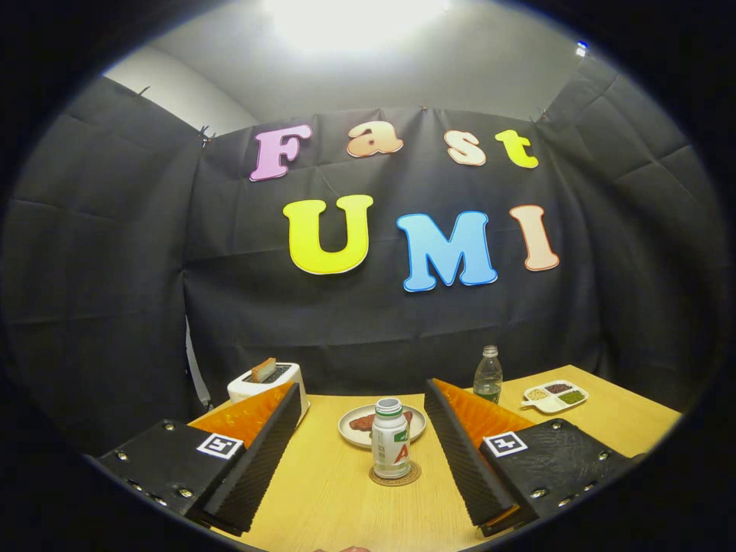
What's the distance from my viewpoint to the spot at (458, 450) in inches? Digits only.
2.8
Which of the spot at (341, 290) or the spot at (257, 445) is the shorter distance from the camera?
spot at (257, 445)
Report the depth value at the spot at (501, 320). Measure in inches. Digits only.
30.8
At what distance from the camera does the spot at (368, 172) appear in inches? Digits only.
34.7
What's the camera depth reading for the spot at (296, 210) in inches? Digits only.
32.7
